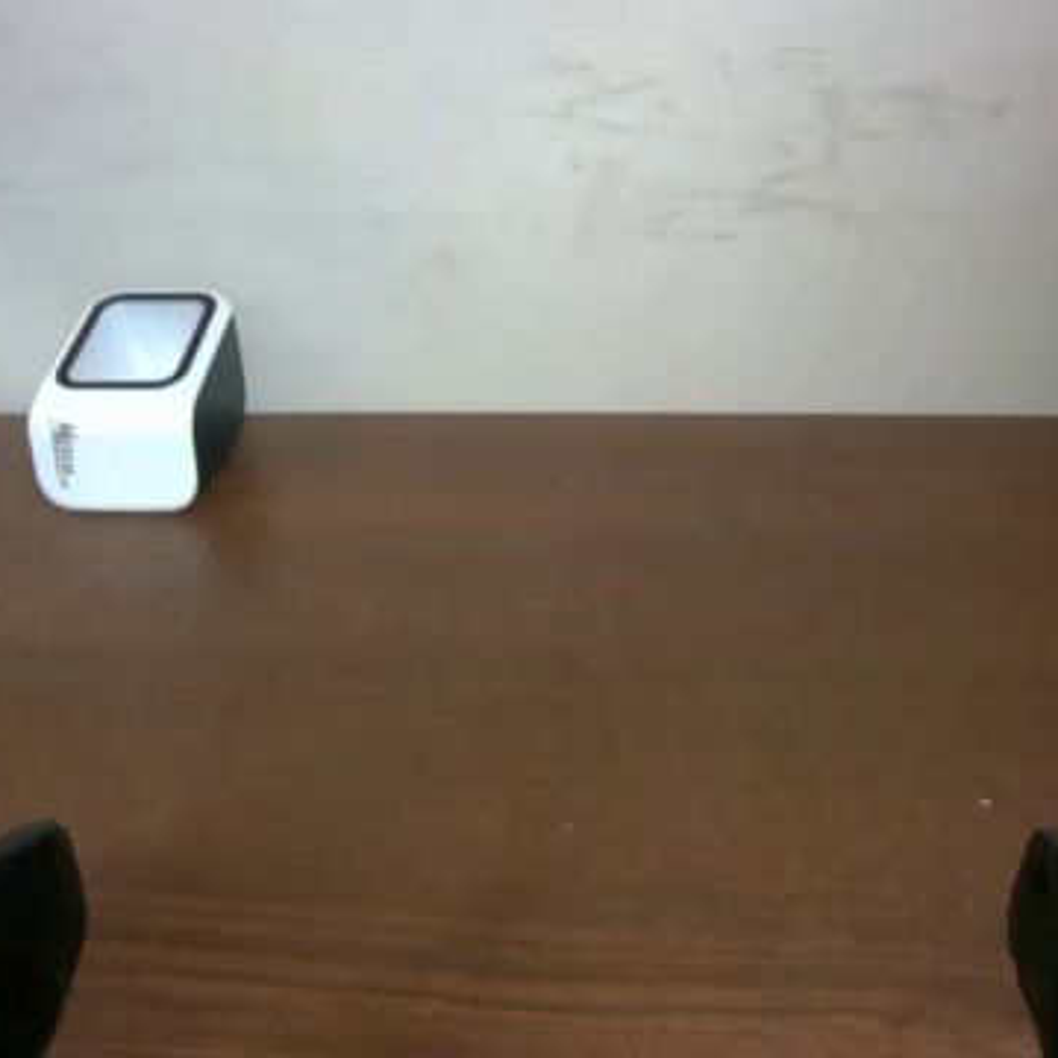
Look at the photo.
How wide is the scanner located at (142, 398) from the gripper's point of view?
Best guess: 11.9 cm.
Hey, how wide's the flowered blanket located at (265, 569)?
This image doesn't seem to have a flowered blanket in it.
